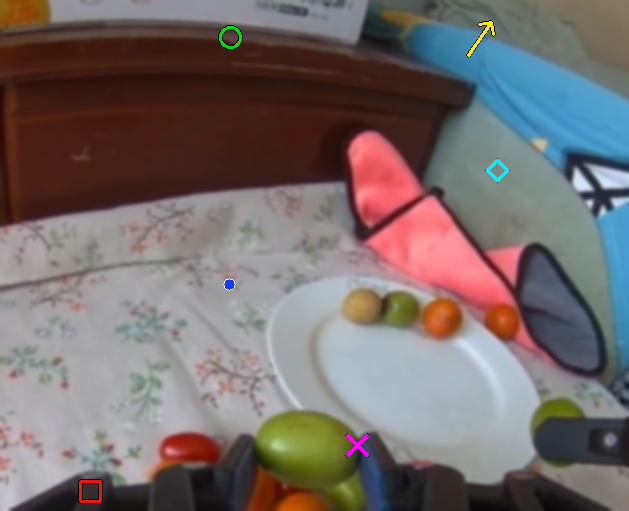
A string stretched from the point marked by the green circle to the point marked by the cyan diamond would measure 0.304 metres.
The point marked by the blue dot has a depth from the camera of 0.359 metres.
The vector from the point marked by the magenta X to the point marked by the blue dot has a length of 0.242 metres.
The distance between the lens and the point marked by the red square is 0.079 metres.
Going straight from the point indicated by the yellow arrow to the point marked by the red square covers 0.846 metres.
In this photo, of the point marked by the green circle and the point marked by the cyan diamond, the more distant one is the point marked by the cyan diamond.
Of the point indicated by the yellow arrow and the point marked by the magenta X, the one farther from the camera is the point indicated by the yellow arrow.
